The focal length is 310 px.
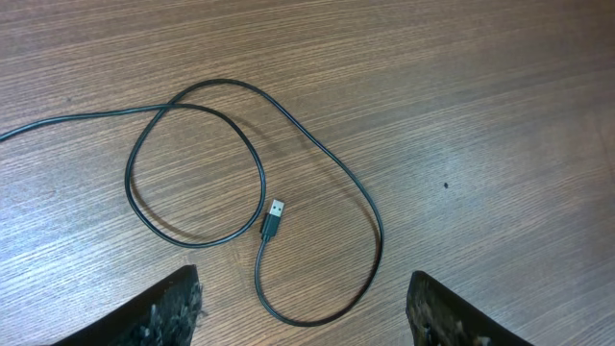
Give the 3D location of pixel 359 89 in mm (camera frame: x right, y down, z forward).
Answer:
(50, -80, 299)

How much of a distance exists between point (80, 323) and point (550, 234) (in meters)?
0.443

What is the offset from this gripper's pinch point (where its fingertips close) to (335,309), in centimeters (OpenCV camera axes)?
(2.5, 8.3, 17.1)

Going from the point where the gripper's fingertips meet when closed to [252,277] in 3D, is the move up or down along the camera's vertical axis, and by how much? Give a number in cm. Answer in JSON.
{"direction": "down", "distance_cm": 5.0}

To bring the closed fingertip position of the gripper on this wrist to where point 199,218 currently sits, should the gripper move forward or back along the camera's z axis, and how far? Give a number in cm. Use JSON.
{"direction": "forward", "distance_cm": 15.3}

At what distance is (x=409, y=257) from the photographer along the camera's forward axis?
0.290 metres

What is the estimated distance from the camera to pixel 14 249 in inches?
8.49

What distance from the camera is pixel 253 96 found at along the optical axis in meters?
0.272

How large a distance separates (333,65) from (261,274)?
0.652 feet

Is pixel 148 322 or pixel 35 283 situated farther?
pixel 35 283

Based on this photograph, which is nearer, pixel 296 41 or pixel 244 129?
pixel 244 129

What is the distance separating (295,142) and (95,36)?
181 mm

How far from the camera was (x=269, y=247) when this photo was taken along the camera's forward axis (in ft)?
0.851

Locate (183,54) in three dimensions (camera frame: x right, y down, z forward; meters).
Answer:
(-0.105, -0.101, 0.261)

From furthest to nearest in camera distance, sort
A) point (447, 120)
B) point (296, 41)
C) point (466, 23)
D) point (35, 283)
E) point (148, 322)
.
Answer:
point (466, 23) > point (447, 120) > point (296, 41) > point (35, 283) > point (148, 322)

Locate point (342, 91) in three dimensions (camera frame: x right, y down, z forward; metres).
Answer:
(0.033, -0.077, 0.294)

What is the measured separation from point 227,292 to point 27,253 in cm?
14.2

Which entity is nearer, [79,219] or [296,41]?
[79,219]

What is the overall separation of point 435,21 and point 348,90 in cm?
13.5

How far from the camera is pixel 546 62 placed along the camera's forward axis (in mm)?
366

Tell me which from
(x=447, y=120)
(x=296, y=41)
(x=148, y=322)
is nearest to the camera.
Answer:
(x=148, y=322)

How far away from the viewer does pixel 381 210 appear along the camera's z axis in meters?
0.289

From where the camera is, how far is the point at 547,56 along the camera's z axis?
0.368m

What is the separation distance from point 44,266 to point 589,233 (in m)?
0.523

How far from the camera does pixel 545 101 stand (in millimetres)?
358

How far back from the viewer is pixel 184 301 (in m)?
0.083

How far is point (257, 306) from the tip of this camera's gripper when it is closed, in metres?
0.177
